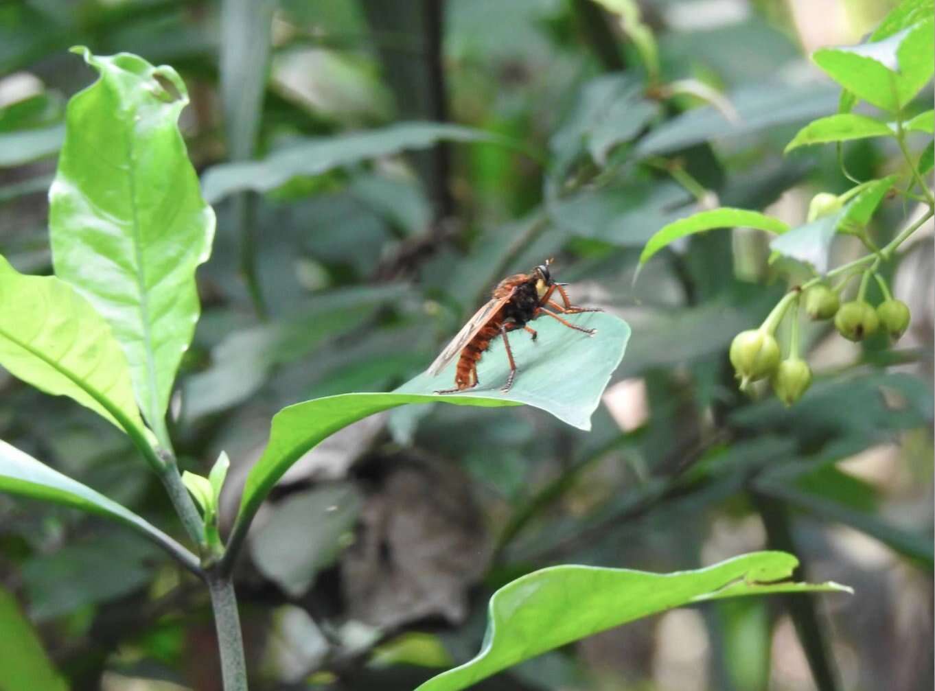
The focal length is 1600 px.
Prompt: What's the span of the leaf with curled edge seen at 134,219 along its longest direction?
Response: 6.3 centimetres

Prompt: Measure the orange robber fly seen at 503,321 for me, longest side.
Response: 3.0 centimetres

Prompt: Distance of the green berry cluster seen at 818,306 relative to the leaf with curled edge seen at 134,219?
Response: 11.1 centimetres

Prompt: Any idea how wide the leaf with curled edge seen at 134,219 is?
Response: 2.6 centimetres

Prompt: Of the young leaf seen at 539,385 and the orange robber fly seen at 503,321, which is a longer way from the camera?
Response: the orange robber fly

